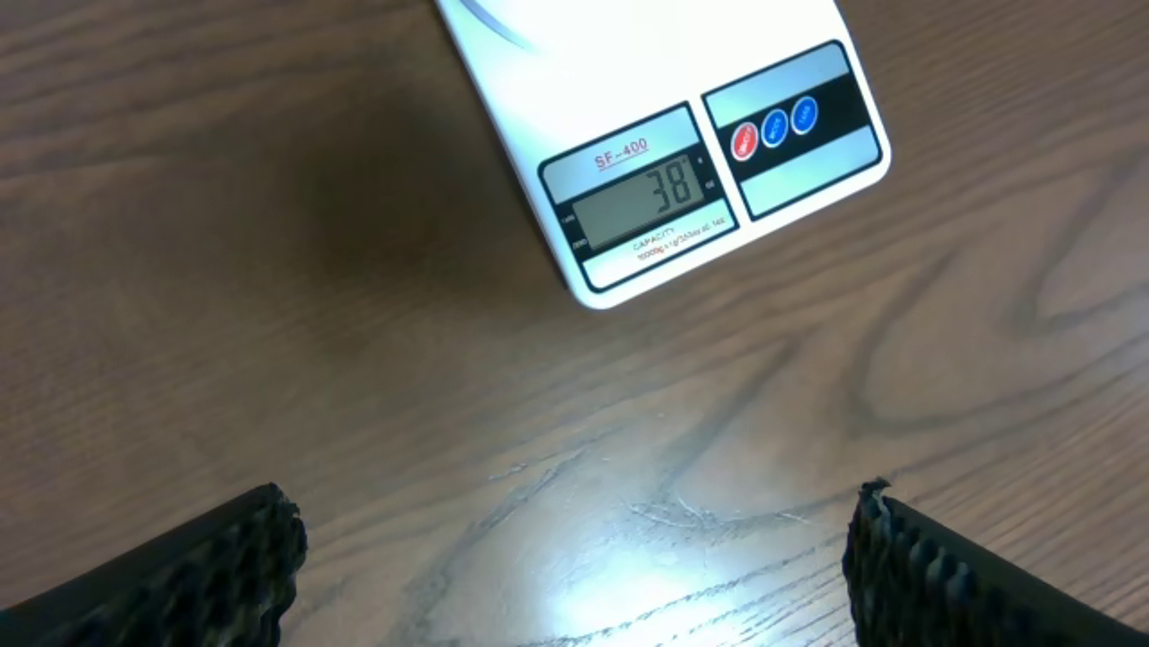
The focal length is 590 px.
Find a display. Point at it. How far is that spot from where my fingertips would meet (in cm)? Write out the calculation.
Where the fingertips would meet: pixel (573, 530), depth ≈ 9.5 cm
Display: pixel (659, 189), depth ≈ 23.2 cm
Ahead = object depth − fingertip depth = 23.2 − 9.5 = 13.7 cm
Right of the fingertips ≈ 3.3 cm
Down from the fingertips ≈ -8.7 cm
Straight-line distance = √(ahead² + right² + down²) = √(13.7² + 3.3² + (-8.7)²) = 16.6 cm
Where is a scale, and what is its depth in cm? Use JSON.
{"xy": [684, 110], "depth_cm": 23.3}
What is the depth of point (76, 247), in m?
0.222
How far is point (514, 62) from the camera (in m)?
0.225
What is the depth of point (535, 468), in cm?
23.7
